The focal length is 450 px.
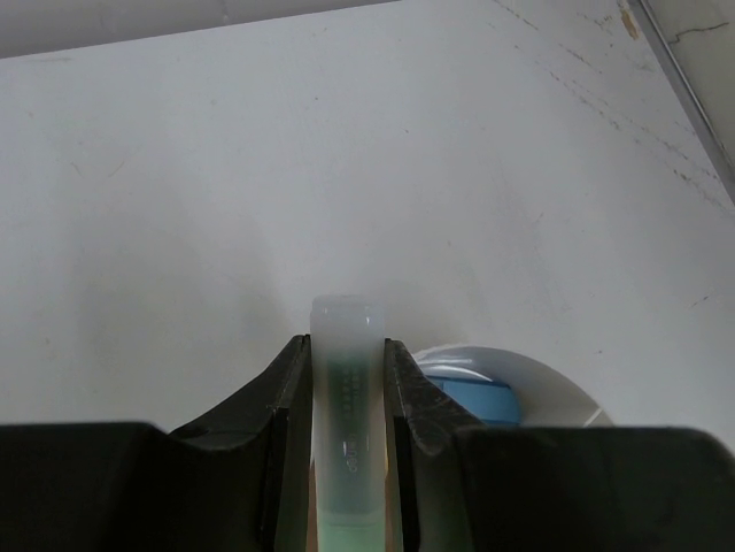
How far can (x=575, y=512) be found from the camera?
0.098 feet

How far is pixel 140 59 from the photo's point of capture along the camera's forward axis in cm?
32.3

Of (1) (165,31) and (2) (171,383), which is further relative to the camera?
(1) (165,31)

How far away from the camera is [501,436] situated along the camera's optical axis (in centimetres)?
3.3

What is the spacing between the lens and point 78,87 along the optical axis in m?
0.31

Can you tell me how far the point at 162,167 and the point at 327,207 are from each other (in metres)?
0.12

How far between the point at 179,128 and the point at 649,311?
0.36m

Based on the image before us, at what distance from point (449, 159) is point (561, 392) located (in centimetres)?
18.8

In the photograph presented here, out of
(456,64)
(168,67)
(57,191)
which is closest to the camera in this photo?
(57,191)

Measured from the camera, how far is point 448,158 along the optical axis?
33.0 centimetres

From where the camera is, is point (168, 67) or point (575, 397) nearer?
point (575, 397)

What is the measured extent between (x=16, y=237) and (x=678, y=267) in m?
0.46

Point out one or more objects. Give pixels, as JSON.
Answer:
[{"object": "green highlighter", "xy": [343, 460]}]

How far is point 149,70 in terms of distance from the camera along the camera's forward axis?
12.64 inches

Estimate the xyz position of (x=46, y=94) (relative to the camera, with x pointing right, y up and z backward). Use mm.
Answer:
(-224, 130, -308)

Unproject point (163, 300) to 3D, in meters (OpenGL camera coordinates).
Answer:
(-0.130, -0.011, -0.282)

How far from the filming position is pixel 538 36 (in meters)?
0.37

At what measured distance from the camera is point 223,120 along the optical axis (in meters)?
0.32
